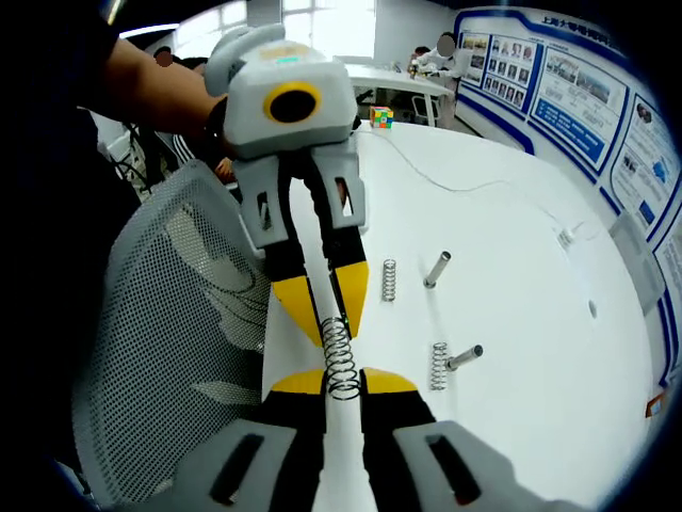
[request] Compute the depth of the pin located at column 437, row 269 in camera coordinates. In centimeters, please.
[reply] Around 23.9 centimeters
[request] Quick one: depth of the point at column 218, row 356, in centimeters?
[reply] Around 20.3 centimeters
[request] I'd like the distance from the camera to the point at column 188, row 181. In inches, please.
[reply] Around 7.0 inches
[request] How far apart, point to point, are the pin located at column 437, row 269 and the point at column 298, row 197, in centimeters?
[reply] Around 25.0 centimeters
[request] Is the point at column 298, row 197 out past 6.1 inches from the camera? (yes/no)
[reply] Yes
